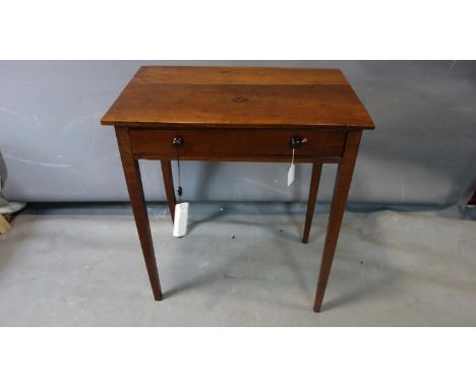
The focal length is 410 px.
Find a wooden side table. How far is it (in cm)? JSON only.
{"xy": [239, 133], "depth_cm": 100.8}
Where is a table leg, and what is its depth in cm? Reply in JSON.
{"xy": [338, 211], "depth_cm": 111.5}
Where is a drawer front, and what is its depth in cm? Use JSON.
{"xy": [237, 141], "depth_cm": 102.0}
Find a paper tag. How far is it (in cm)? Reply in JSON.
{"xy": [180, 219], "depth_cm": 117.5}
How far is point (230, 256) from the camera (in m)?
1.567
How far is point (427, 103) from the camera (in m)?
1.482
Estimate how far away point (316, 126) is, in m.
0.974
